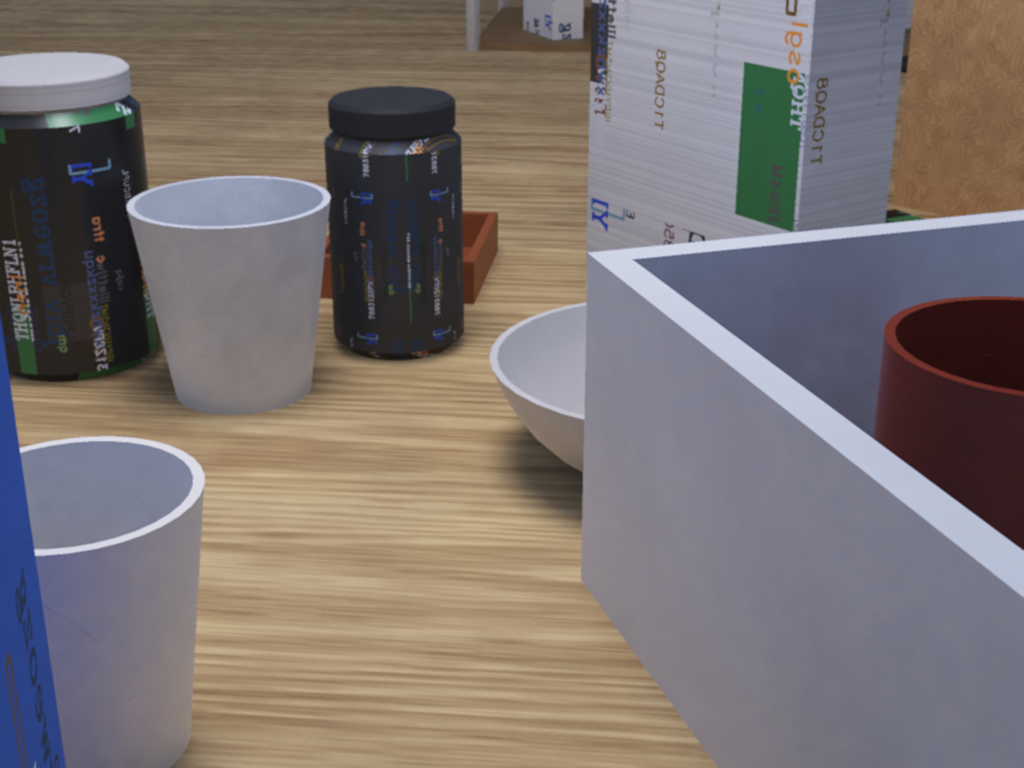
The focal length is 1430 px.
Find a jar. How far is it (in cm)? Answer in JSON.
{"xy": [395, 221], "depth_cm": 66.6}
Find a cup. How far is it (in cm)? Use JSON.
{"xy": [235, 286], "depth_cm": 60.5}
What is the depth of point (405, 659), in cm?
45.6
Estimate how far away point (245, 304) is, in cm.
61.1
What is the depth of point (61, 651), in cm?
36.8
